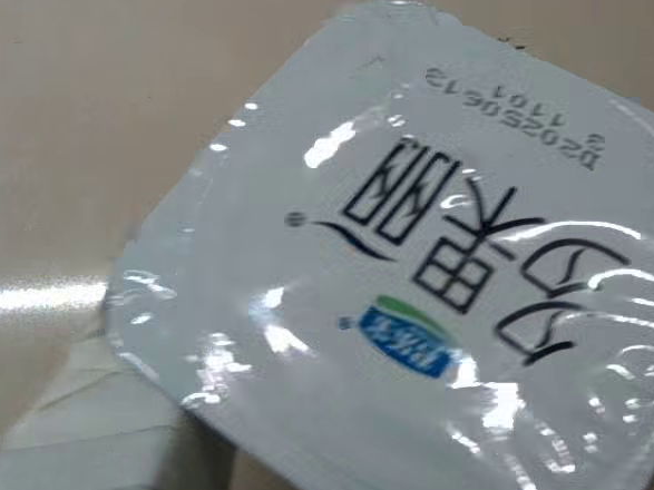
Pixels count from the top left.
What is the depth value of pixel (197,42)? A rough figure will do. Close to 17 cm.
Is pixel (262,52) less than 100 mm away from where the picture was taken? No.
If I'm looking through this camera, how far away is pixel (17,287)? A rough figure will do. About 15 cm.
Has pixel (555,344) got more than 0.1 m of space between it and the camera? No.
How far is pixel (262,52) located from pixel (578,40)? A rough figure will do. Straight line: 7 cm.
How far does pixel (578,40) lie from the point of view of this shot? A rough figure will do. The depth is 16 cm.
